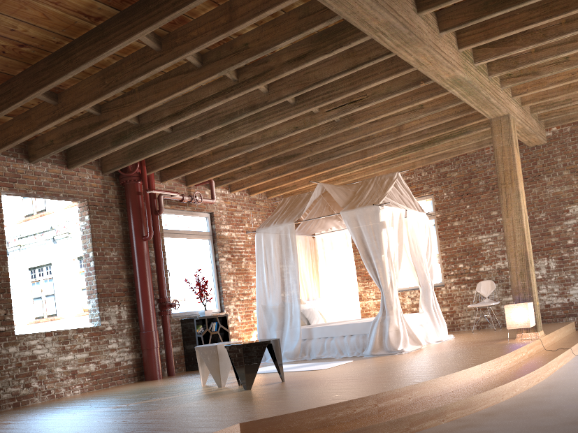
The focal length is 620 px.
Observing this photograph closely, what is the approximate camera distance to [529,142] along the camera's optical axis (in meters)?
10.6

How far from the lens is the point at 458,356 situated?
23.1ft

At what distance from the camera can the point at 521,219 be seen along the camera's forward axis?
847cm

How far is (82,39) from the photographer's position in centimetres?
592

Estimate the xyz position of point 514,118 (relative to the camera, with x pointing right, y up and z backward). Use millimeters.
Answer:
(3182, 1381, -8853)

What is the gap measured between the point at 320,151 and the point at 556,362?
480cm

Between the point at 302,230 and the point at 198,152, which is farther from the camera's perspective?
the point at 302,230

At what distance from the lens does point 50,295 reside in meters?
26.3

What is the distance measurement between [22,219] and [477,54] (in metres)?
24.6

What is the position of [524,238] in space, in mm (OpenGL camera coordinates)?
(3245, -301, -8423)

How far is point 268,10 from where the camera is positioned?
5494 mm

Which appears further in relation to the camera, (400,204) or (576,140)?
(576,140)

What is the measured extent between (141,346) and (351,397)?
16.0ft

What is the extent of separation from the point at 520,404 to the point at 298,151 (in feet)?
19.4

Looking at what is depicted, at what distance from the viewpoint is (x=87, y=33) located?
588 cm

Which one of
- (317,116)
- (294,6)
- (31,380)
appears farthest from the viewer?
(317,116)

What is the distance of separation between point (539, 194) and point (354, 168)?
331 centimetres

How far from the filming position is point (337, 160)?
11095mm

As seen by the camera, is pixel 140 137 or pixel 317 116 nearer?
pixel 140 137

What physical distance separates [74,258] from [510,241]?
2078 cm

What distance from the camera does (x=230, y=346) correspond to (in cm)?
652

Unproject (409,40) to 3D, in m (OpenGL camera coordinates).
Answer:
(1.11, 1.61, -5.89)

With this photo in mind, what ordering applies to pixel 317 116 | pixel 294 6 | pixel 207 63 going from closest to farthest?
pixel 294 6 → pixel 207 63 → pixel 317 116
